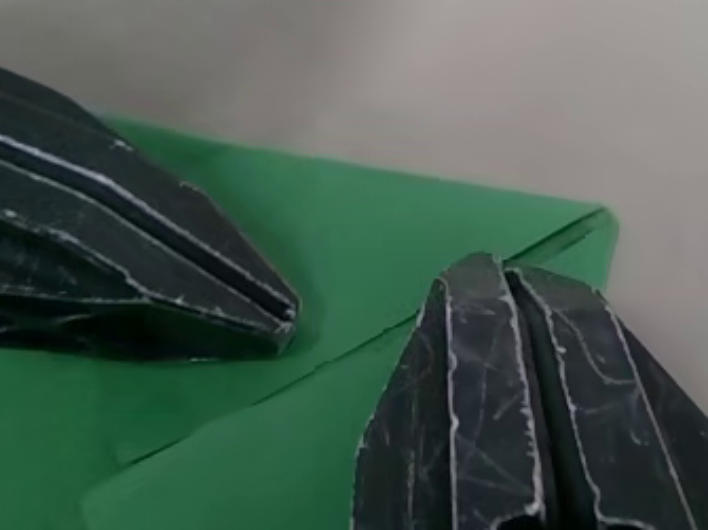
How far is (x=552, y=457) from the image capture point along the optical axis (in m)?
0.063

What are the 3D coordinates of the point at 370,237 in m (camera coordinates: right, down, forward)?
(0.003, -0.004, 0.115)

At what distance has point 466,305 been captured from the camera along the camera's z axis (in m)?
0.077

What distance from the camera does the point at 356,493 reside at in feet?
0.228

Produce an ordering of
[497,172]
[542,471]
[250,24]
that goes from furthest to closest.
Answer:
1. [250,24]
2. [497,172]
3. [542,471]

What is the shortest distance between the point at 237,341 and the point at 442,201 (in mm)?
34

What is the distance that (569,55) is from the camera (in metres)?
0.127

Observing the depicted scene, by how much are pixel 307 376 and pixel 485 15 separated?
6.9 cm

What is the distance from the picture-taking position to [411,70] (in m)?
0.133

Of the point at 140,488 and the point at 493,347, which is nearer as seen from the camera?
the point at 493,347

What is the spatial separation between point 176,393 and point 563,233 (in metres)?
0.054

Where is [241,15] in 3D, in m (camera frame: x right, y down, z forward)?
(-0.020, -0.045, 0.148)

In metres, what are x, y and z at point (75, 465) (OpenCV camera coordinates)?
(-0.033, 0.024, 0.107)

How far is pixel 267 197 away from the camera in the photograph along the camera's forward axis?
0.400 feet

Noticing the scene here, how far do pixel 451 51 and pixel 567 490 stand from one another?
0.291 ft

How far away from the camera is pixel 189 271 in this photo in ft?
0.330

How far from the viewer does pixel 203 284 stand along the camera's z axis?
3.96 inches

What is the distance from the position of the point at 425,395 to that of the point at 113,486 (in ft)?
0.168

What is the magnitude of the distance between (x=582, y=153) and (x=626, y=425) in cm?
6.2

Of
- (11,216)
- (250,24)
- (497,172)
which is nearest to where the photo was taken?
(11,216)

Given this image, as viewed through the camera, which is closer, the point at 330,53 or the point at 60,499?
the point at 60,499

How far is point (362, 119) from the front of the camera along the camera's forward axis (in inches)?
5.05

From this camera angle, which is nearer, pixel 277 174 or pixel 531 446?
pixel 531 446
